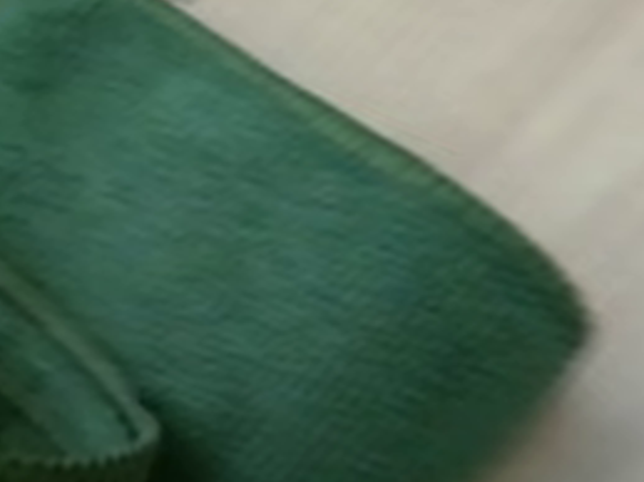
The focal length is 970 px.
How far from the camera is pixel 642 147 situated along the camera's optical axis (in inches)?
7.93

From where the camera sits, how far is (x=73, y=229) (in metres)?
0.169

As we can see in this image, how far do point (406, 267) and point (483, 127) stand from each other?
0.229ft

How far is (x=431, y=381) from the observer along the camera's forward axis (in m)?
0.145

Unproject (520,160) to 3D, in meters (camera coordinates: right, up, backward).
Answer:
(0.038, 0.015, -0.205)

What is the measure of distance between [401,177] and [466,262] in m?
0.019

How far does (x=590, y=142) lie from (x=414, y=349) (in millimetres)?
78

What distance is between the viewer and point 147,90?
7.00 inches

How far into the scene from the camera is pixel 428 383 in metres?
0.145

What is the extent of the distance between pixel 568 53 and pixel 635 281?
55 mm

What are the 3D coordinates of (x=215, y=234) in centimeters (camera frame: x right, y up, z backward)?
(-1.8, 0.1, -16.1)

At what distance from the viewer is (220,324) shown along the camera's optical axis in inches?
6.02

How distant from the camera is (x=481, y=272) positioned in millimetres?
148

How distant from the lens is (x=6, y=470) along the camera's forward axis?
0.104m

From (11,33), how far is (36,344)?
6.8 cm

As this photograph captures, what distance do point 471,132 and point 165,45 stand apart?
67 millimetres

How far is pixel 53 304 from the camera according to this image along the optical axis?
0.532 ft

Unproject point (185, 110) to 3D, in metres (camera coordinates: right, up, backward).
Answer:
(-0.025, 0.023, -0.174)
